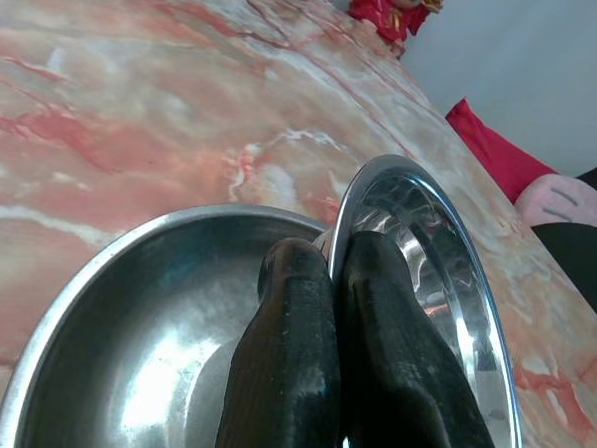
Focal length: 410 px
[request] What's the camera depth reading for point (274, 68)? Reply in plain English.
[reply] Point (274, 68) is at a depth of 423 millimeters.
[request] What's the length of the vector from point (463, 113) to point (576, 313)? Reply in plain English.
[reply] Straight-line distance, point (463, 113) to point (576, 313): 727 millimeters.
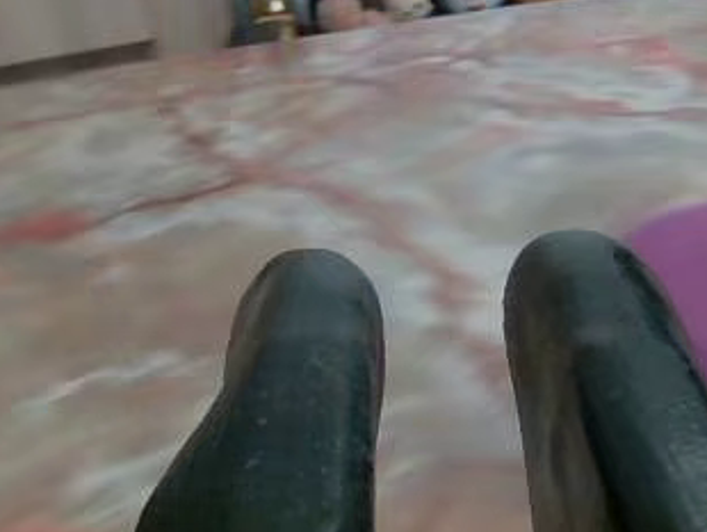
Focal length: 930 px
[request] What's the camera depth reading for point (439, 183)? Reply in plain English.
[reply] Point (439, 183) is at a depth of 502 millimeters.
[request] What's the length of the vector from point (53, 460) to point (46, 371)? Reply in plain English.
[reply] Straight-line distance, point (53, 460) to point (46, 371): 67 millimeters.
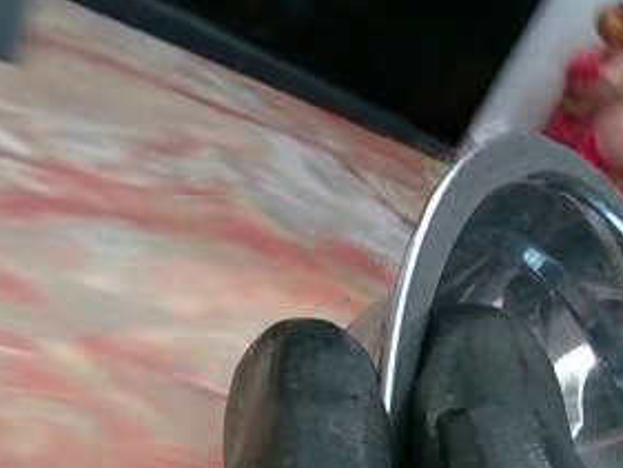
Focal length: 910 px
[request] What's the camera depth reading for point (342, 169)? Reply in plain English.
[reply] Point (342, 169) is at a depth of 759 millimeters.
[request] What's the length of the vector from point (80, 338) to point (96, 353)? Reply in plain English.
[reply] Straight-line distance, point (80, 338) to point (96, 353): 10 millimeters.
